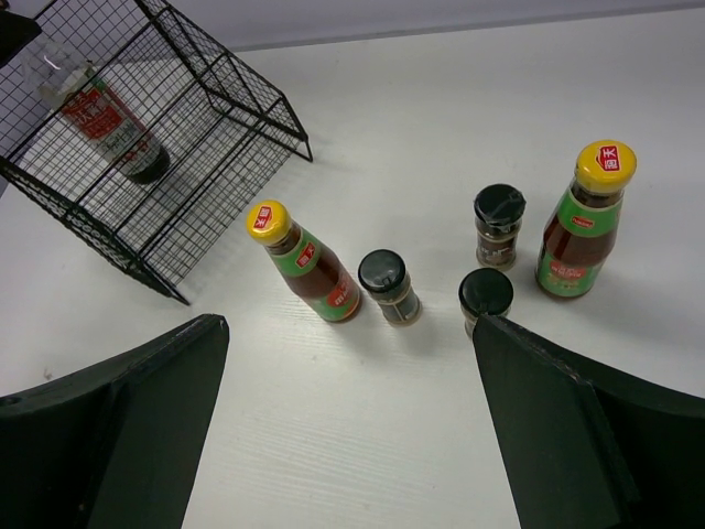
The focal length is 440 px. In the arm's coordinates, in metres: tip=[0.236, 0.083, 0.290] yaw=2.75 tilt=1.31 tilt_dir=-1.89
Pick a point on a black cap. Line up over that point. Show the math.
Black cap: at (486, 292)
Going straight down, the gripper lands at: (438, 414)
Error right in the picture ~ 0.054 m
Error up in the picture ~ 0.077 m
Picture right, in the arm's axes = (cos(yaw), sin(yaw)) = (cos(2.75), sin(2.75)) = (-0.924, 0.382)
Picture up, in the arm's axes = (-sin(yaw), cos(yaw)) = (-0.382, -0.924)
Move = error right * picture right + error up * picture up = 0.054 * (-0.924, 0.382) + 0.077 * (-0.382, -0.924) = (-0.079, -0.051) m
Goal = tip + move = (0.236, 0.083) + (-0.079, -0.051) = (0.157, 0.032) m
Length of the move = sqrt((-0.079)**2 + (-0.051)**2) = 0.094 m
Lined up before moving (within 0.02 m)? 0.094 >= 0.02, so no
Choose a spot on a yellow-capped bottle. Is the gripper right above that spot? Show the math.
Yellow-capped bottle: at (312, 270)
Going straight down, the gripper lands at: (438, 414)
Error right in the picture ~ -0.084 m
Error up in the picture ~ 0.107 m
Picture right, in the arm's axes = (cos(yaw), sin(yaw)) = (cos(2.75), sin(2.75)) = (-0.924, 0.382)
Picture up, in the arm's axes = (-sin(yaw), cos(yaw)) = (-0.382, -0.924)
Move = error right * picture right + error up * picture up = -0.084 * (-0.924, 0.382) + 0.107 * (-0.382, -0.924) = (0.037, -0.131) m
Goal = tip + move = (0.236, 0.083) + (0.037, -0.131) = (0.273, -0.048) m
Length of the move = sqrt(0.037**2 + (-0.131)**2) = 0.136 m
Lined up (within 0.02 m)? 0.136 >= 0.02, so no
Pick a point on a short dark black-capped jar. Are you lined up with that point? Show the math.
Short dark black-capped jar: at (382, 276)
Going straight down, the gripper lands at: (438, 414)
Error right in the picture ~ -0.026 m
Error up in the picture ~ 0.101 m
Picture right, in the arm's axes = (cos(yaw), sin(yaw)) = (cos(2.75), sin(2.75)) = (-0.924, 0.382)
Picture up, in the arm's axes = (-sin(yaw), cos(yaw)) = (-0.382, -0.924)
Move = error right * picture right + error up * picture up = -0.026 * (-0.924, 0.382) + 0.101 * (-0.382, -0.924) = (-0.015, -0.103) m
Goal = tip + move = (0.236, 0.083) + (-0.015, -0.103) = (0.221, -0.020) m
Length of the move = sqrt((-0.015)**2 + (-0.103)**2) = 0.104 m
Lined up (within 0.02 m)? 0.104 >= 0.02, so no
